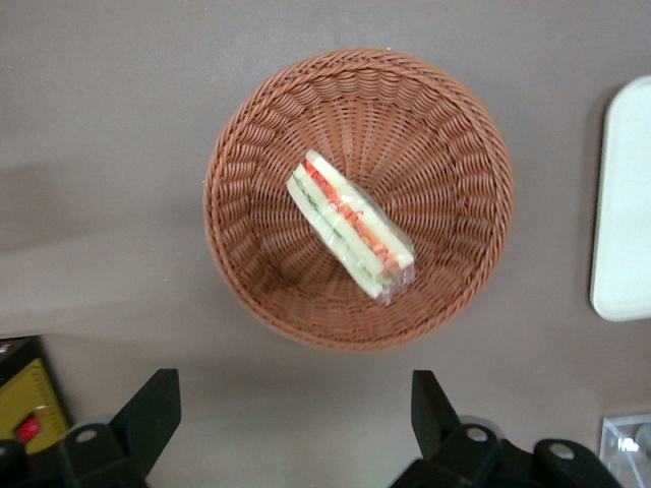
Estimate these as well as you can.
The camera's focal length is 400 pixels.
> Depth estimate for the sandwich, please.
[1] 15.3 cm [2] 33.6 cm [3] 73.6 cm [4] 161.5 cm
2
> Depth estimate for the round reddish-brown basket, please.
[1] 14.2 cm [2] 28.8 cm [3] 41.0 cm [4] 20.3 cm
3
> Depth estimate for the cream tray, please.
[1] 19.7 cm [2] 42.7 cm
2
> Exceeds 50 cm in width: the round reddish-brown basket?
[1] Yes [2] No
2
